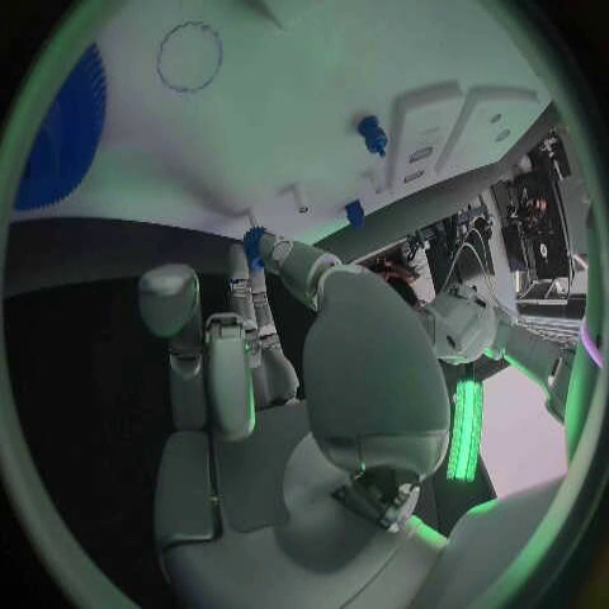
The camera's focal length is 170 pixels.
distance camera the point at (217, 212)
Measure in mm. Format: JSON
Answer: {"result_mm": 114}
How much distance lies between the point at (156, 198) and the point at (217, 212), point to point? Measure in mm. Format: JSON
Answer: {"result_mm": 48}
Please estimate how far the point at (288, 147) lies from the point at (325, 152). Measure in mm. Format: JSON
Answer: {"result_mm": 29}
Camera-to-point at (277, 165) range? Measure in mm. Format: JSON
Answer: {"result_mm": 97}
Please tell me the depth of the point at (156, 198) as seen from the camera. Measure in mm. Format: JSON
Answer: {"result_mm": 72}
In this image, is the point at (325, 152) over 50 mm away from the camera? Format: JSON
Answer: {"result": true}
